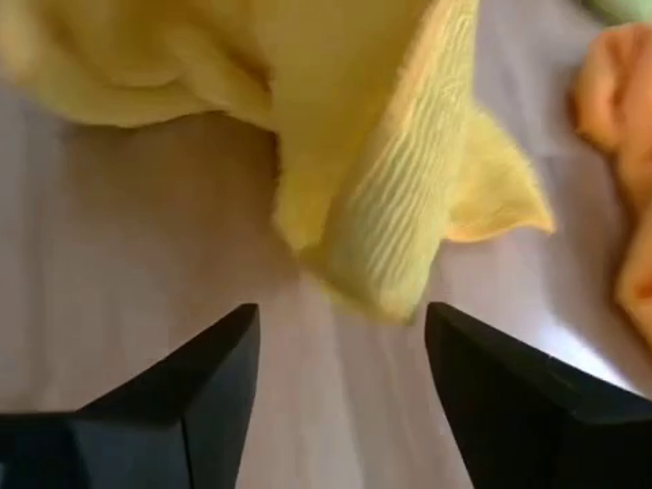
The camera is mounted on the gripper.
Can you estimate how far pixel (242, 106) is from pixel (46, 203)? Report lengths in centimeters. -> 6.8 centimetres
closer one? pixel (103, 400) / pixel (46, 203) -> pixel (103, 400)
Of pixel (457, 427) and pixel (533, 375), which one is farther from the camera? -> pixel (457, 427)
